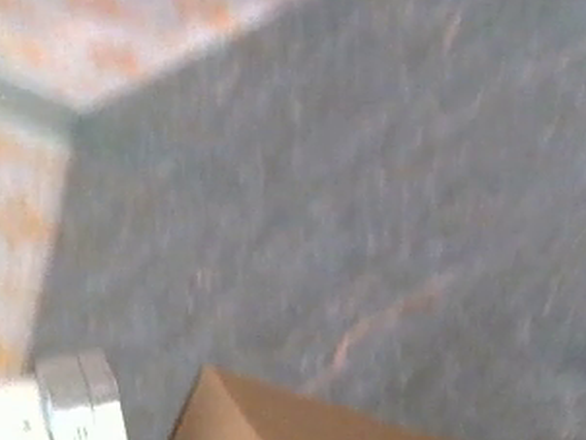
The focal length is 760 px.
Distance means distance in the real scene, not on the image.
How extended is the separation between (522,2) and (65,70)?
19.98 inches

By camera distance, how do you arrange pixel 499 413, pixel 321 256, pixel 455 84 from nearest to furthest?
1. pixel 499 413
2. pixel 455 84
3. pixel 321 256

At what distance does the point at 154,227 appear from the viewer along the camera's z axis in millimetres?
666

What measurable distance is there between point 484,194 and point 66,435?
243mm

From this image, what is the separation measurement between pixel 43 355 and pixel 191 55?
0.319 m

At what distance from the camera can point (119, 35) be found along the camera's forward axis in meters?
0.709

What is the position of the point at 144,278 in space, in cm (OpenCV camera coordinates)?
(-12.2, 5.0, 65.2)

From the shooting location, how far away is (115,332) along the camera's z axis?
662 mm

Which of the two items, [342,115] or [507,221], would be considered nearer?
[507,221]

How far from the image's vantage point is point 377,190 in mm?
463

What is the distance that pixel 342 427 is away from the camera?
28.6 centimetres

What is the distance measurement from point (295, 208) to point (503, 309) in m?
0.193

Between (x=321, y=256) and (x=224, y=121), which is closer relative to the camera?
(x=321, y=256)

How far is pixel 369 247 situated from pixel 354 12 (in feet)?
0.595

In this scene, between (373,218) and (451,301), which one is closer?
(451,301)

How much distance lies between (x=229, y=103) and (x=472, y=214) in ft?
0.943

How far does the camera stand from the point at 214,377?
0.280 meters

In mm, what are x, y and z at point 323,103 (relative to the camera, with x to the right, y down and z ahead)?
(22, -79, 534)

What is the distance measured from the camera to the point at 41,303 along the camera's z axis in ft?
2.619

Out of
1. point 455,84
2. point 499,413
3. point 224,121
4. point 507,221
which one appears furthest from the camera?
point 224,121

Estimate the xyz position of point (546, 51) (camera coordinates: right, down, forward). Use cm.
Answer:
(13.4, -8.9, 39.6)

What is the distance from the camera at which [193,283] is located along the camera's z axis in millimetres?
589

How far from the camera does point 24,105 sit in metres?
0.836
